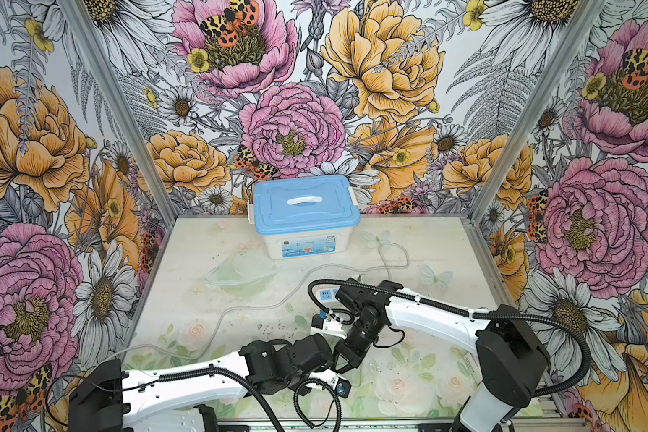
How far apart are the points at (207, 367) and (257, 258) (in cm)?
63.6
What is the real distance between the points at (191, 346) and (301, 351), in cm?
47.2
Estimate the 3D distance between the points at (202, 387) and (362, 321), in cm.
36.4
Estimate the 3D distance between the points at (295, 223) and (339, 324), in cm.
36.2
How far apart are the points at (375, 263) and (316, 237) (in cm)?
23.5
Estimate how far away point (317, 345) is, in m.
0.575
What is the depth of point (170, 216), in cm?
124.3
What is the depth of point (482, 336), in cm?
46.9
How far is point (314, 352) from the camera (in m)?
0.566
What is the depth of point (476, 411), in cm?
60.1
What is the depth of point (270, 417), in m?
0.512
